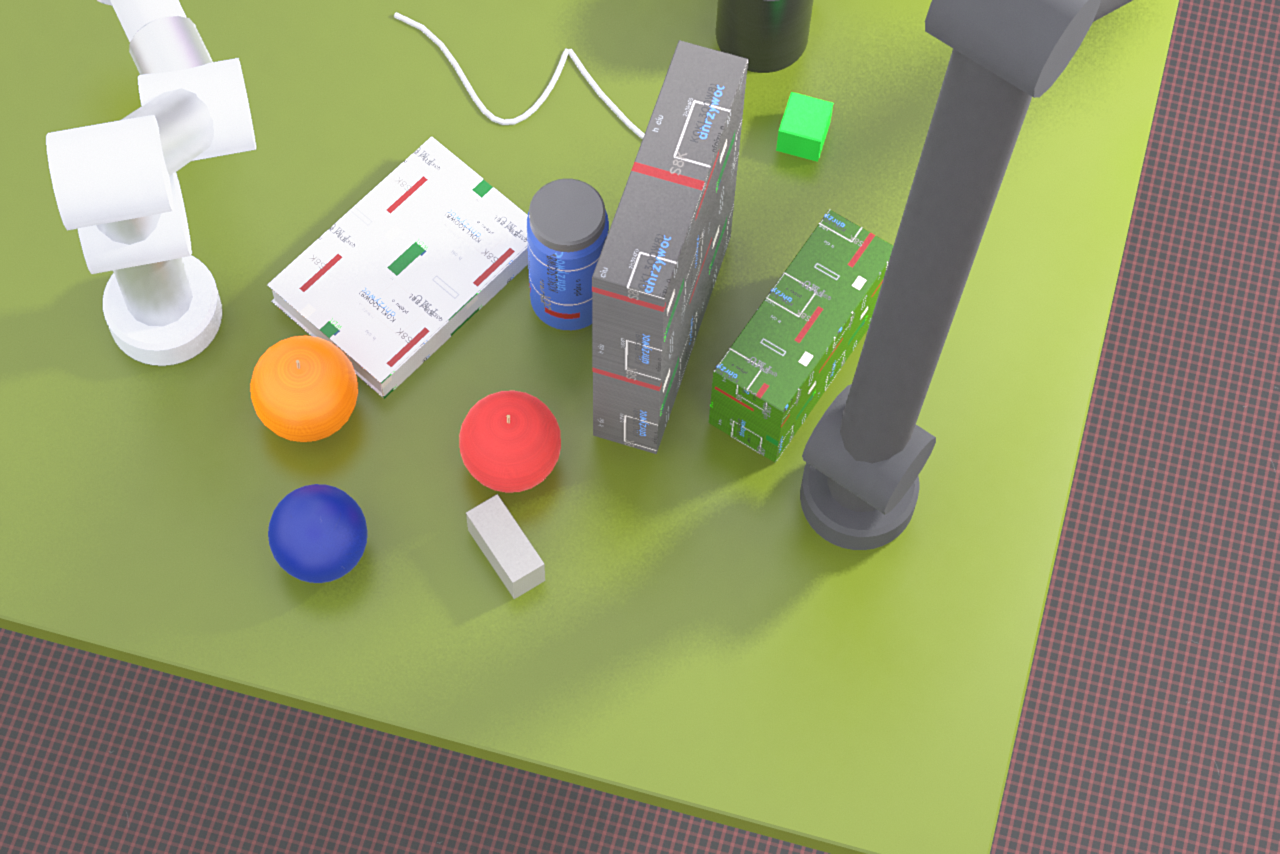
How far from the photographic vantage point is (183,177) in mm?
2061

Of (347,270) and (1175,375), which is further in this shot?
(1175,375)

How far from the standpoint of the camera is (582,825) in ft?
8.48

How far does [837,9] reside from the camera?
213.8cm

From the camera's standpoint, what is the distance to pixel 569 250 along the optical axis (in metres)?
1.89

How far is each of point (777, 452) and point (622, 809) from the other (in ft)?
2.49

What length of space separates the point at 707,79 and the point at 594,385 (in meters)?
0.25

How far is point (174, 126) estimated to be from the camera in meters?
1.79

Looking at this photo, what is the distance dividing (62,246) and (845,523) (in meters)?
0.67

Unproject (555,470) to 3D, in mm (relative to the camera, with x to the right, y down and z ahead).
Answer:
(-66, 34, 1957)

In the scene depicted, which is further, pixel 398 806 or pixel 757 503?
pixel 398 806

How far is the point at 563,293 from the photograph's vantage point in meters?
1.94

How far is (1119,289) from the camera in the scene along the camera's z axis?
2.85 metres

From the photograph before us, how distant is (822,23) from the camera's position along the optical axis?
213.2cm

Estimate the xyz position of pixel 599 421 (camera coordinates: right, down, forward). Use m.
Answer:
(-0.031, -0.004, 1.941)

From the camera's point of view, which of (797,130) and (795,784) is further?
(797,130)

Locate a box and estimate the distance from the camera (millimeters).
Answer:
[799, 336], 1901 millimeters

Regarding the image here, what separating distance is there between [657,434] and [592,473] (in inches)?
2.56
